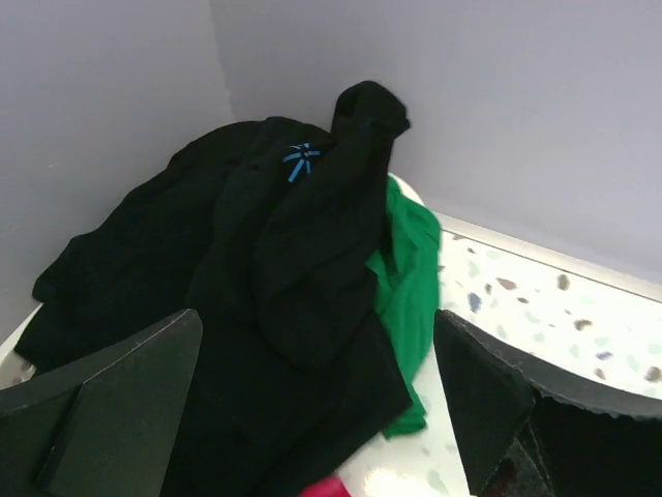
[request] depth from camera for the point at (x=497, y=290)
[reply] about 41.8 centimetres
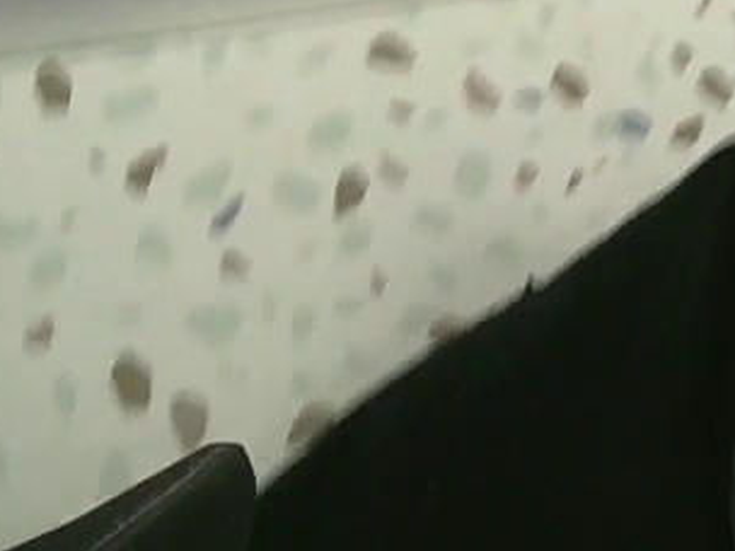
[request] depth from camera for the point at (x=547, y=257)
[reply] about 36.7 centimetres
